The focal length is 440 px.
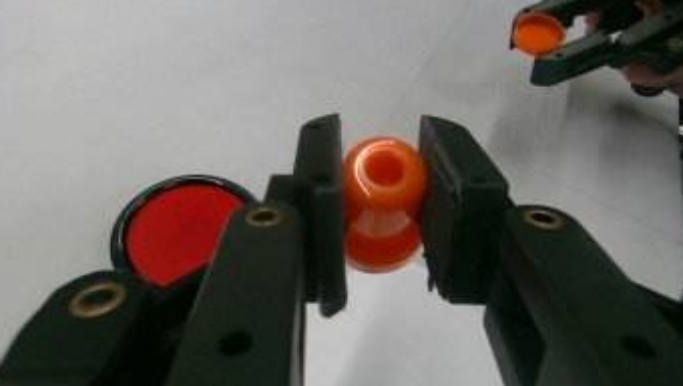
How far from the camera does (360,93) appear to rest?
298mm

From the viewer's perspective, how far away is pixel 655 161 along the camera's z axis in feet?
1.019

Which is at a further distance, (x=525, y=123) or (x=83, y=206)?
(x=525, y=123)

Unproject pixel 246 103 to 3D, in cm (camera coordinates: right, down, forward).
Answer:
(-5.9, -5.6, 27.3)

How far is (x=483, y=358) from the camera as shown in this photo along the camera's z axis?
0.649ft

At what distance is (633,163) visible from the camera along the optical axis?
0.998 feet

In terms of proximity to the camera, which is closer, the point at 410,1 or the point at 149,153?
the point at 149,153

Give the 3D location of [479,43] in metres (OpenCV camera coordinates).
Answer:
(0.116, -0.126, 0.365)

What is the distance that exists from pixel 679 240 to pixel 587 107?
0.120 m

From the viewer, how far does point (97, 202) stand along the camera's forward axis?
21.3 cm

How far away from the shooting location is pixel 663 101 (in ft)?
1.183

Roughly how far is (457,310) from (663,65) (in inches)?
6.73

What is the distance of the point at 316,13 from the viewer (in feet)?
1.145

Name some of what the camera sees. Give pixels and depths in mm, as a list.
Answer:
- orange bottle (384, 204): 96 mm
- red dish (179, 230): 198 mm

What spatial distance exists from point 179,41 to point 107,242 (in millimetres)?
158

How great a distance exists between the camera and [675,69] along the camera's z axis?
23.0cm

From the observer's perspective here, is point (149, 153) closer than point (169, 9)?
Yes

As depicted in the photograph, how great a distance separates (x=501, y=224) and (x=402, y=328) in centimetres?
13.4
